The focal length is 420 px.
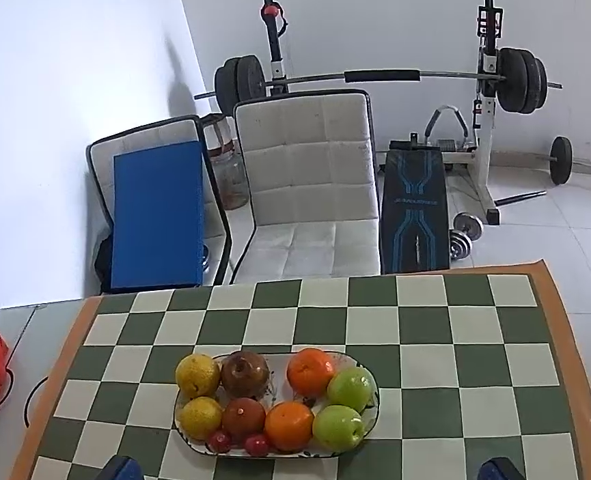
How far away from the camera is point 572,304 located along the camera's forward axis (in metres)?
1.410

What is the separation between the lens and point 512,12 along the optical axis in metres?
1.754

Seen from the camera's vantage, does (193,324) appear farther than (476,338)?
Yes

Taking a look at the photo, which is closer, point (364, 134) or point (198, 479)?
point (198, 479)

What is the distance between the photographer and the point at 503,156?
7.430 ft

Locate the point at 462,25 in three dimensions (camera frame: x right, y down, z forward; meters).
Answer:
(0.810, -1.149, 1.844)

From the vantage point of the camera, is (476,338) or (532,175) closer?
(476,338)

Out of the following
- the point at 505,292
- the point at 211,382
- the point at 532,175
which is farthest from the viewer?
the point at 532,175

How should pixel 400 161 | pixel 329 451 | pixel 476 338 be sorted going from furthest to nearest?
pixel 400 161 > pixel 476 338 > pixel 329 451

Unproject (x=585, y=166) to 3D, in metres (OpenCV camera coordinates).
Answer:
(1.755, -0.568, 2.142)

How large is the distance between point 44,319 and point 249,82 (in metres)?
1.351

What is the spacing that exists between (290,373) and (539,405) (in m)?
0.334

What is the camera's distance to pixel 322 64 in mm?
2087

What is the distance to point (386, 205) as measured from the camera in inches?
70.56

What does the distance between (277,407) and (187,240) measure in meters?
0.779

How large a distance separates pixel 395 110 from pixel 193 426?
2052 mm

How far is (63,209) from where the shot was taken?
1.126 m

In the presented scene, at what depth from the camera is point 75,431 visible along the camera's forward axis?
20.98 inches

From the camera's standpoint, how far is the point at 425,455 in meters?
0.432

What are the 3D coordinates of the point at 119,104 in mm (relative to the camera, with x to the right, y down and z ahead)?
(-647, -542, 1441)

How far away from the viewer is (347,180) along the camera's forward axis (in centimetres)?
124.3

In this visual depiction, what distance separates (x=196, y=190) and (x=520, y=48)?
1.846 m

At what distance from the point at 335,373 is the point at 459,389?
0.169 m
